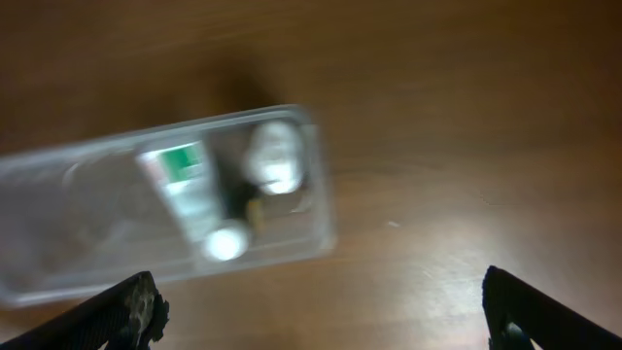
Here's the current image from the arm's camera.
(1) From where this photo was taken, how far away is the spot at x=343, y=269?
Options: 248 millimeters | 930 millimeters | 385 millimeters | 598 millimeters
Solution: 385 millimeters
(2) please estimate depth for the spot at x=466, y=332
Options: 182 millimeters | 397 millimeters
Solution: 397 millimeters
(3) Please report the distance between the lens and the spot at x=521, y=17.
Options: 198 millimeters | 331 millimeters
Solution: 331 millimeters
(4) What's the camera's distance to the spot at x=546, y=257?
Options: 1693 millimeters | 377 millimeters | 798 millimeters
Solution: 377 millimeters
